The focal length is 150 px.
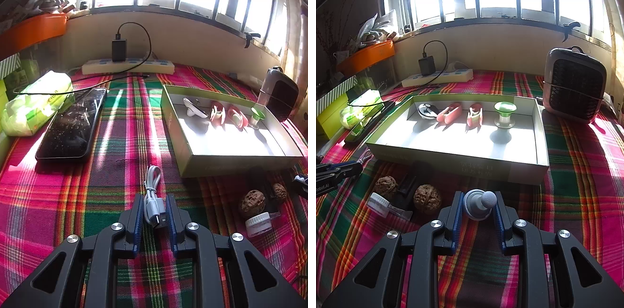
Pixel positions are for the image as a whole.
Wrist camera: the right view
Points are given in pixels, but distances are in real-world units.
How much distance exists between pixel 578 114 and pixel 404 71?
0.678 meters

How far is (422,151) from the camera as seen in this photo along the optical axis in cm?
15.3

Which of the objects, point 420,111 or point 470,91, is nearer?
point 420,111

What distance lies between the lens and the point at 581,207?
12.0 cm

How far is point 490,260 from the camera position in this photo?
0.102 m

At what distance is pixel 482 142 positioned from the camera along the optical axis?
0.203 metres

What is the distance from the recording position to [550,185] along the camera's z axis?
5.73 inches

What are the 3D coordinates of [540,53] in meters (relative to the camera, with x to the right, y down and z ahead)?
(0.242, -0.360, 0.380)

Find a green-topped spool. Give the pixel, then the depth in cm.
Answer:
[504,114], 21.1 cm

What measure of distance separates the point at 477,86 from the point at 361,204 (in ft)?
1.242

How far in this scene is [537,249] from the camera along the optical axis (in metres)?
0.052

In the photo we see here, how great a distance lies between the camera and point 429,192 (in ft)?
0.436

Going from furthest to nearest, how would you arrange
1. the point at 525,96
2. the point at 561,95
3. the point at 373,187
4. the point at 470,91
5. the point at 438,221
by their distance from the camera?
1. the point at 470,91
2. the point at 525,96
3. the point at 561,95
4. the point at 373,187
5. the point at 438,221

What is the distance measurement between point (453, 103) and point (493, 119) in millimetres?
84

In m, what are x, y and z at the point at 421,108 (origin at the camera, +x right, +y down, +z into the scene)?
(-0.091, -0.085, 0.250)

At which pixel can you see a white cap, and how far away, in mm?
(382, 205), 129 mm

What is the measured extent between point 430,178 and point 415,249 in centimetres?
11.3

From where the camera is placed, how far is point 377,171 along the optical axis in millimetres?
187

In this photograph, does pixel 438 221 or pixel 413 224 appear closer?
pixel 438 221
